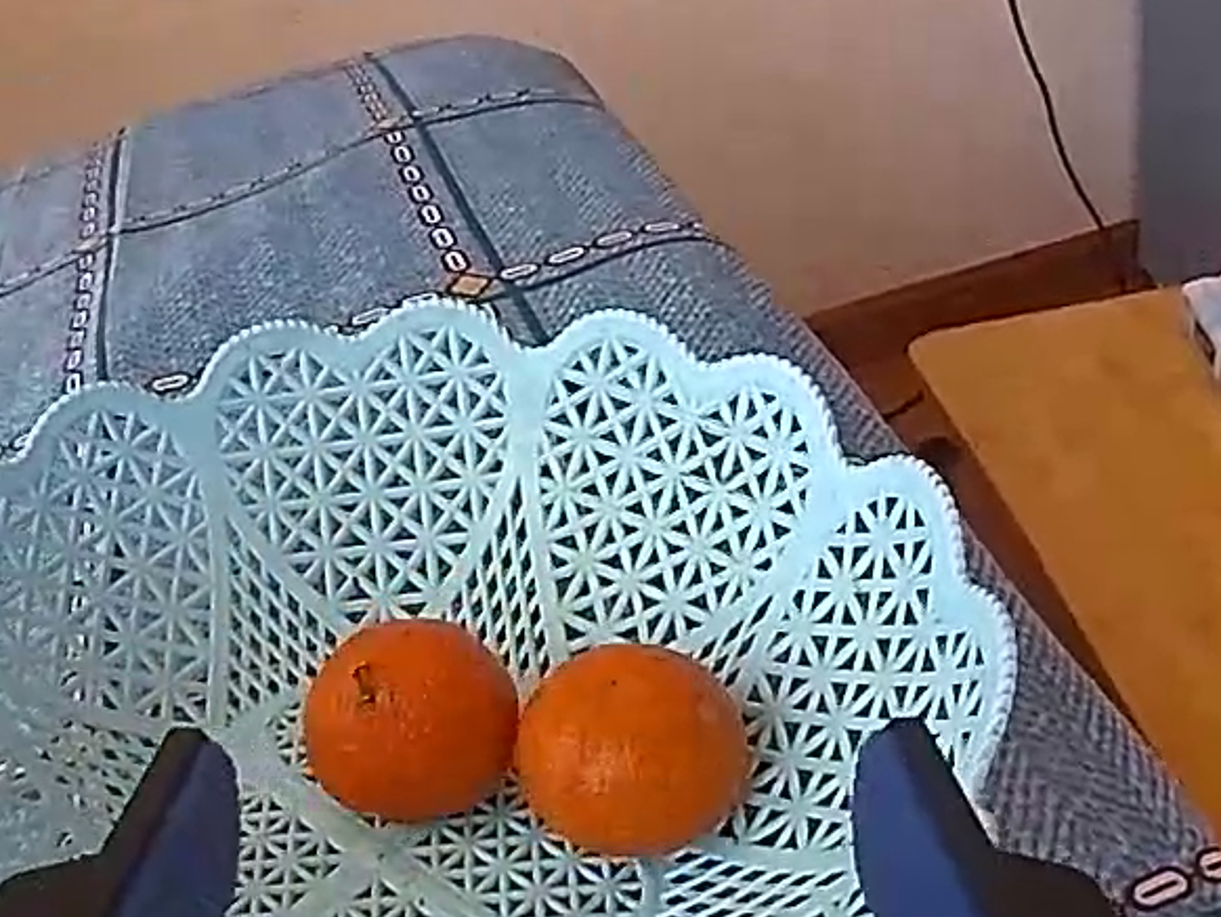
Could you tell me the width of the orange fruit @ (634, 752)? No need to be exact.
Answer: About 4 centimetres.
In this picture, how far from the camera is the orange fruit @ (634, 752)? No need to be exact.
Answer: About 21 centimetres.
